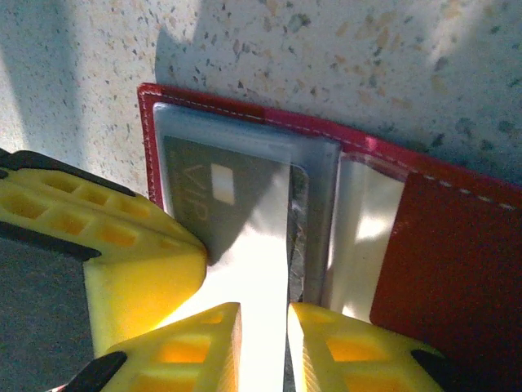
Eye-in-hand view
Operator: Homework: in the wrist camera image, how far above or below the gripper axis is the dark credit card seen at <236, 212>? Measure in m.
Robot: Up 0.03 metres
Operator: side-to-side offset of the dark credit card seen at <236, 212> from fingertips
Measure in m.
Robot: Left 0.01 metres
